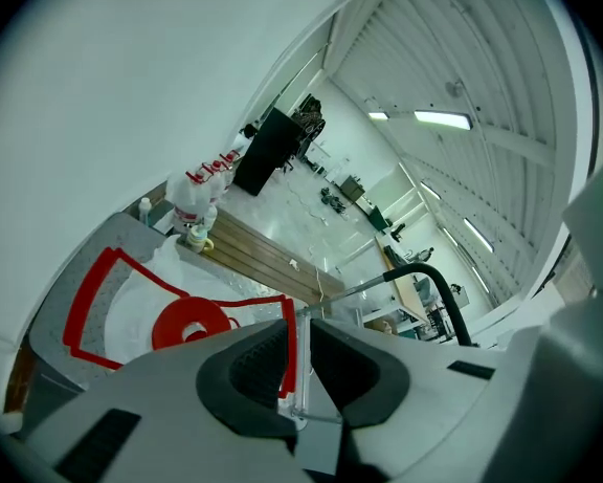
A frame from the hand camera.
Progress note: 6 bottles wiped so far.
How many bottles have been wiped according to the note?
6 bottles
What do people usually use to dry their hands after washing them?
A towel
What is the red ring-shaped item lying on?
It is lying on white, plastic-looking material on a grey speckled surface.
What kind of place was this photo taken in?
It was taken in a large workshop-like room with white walls and a ribbed white ceiling.
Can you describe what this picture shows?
A tilted wide-angle view past a gripper shows a red ring-shaped item and a red strip on white material, with bottles nearby and a big bright room beyond.
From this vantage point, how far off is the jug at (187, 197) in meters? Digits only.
0.87
